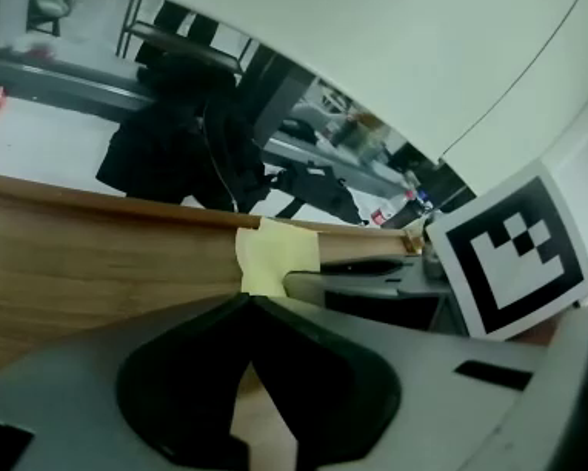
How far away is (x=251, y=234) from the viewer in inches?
7.98

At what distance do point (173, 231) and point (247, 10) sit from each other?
41.0 centimetres

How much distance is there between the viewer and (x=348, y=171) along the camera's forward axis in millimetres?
1117

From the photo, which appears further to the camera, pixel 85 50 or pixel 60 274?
pixel 85 50

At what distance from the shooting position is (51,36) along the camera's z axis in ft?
1.15

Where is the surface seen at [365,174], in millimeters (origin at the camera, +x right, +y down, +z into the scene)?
(392, -315, 1229)

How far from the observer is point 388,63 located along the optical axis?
0.48 metres

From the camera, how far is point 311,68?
1.416ft

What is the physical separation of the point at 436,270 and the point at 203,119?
0.52 metres

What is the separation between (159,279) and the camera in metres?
0.15

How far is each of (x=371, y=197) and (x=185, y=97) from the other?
41.60 inches

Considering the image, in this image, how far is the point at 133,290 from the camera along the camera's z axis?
5.14 inches

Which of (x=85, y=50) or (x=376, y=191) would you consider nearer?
(x=85, y=50)

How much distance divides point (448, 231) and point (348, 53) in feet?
1.69

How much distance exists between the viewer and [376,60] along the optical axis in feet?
1.51

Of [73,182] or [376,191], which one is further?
[376,191]

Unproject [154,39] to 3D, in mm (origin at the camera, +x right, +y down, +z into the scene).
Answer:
(-613, -890, 694)

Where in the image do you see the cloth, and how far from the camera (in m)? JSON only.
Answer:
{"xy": [277, 254], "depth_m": 0.204}

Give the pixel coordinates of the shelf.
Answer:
(8,271)
